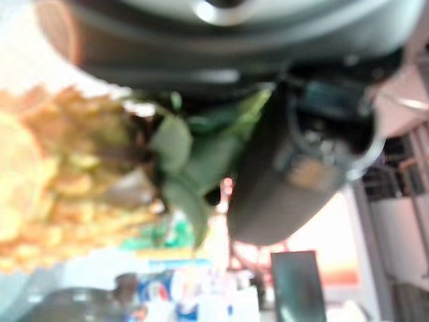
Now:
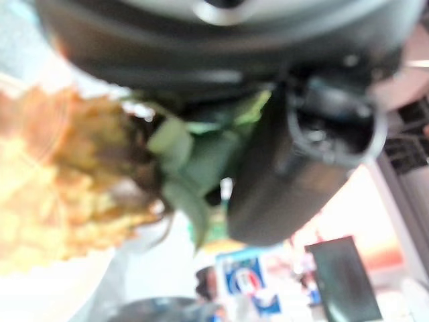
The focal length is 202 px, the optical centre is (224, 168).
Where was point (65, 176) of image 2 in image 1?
moved
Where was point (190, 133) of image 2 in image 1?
moved
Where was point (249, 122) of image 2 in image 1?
moved
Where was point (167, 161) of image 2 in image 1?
moved
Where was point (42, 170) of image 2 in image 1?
moved
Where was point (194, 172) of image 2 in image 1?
moved
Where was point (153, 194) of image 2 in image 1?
moved
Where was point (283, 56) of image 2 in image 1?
on the gripper
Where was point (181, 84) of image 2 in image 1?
on the gripper
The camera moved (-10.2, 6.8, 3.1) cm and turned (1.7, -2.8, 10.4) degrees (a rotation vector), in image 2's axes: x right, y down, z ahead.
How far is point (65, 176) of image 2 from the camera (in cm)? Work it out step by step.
Match in image 1: it moved, so can't triangulate
Depth by eye ≈ 8.1 cm
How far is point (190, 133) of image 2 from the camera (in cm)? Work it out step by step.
Match in image 1: it moved, so can't triangulate
Depth by eye ≈ 9.2 cm
